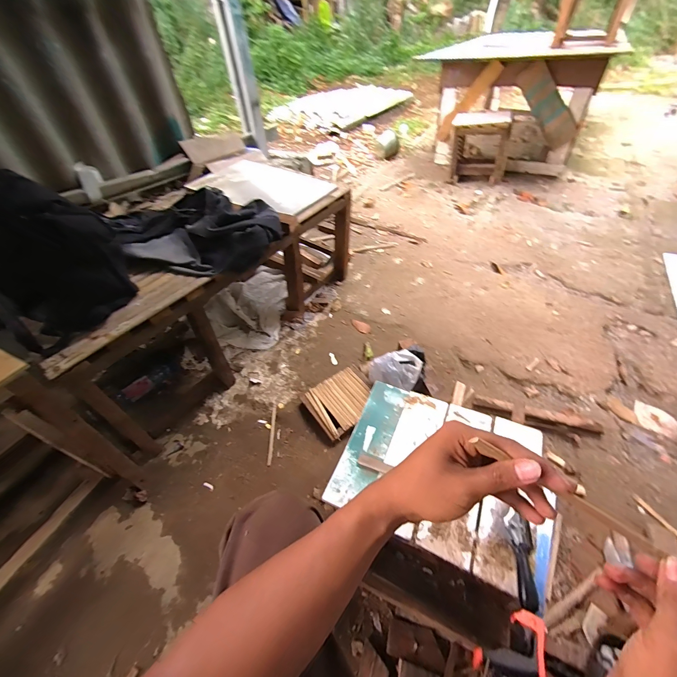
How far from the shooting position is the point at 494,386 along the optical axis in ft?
3.856

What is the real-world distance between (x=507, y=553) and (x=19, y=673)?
1.027 metres

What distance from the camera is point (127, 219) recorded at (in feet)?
3.491

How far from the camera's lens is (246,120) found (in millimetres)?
2032

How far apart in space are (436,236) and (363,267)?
1.972ft

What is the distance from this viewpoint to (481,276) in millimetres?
1655

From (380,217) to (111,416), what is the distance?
2.052 meters

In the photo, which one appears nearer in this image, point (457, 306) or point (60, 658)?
point (60, 658)

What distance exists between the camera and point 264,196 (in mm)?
1357

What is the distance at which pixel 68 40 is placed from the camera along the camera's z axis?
152.6 cm

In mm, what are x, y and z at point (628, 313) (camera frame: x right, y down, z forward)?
(1283, -109, 1422)

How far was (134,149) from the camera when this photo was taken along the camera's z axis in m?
1.811

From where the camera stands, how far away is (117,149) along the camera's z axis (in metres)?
1.709

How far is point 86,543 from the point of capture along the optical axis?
32.78 inches

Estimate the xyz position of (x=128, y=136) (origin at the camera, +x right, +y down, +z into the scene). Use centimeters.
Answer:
(-116.8, -112.5, 179.2)

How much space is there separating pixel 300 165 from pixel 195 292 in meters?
1.733

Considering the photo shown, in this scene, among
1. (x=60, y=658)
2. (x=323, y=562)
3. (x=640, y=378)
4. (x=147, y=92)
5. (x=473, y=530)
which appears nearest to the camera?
(x=323, y=562)

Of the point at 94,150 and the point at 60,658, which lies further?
the point at 94,150

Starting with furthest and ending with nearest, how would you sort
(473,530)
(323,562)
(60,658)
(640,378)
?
(640,378) → (60,658) → (473,530) → (323,562)

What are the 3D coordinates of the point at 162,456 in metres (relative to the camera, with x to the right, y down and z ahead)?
(-0.545, 0.367, 0.997)

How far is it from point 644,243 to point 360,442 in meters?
2.259

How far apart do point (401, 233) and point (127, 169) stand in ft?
5.435

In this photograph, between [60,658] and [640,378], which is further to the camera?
[640,378]
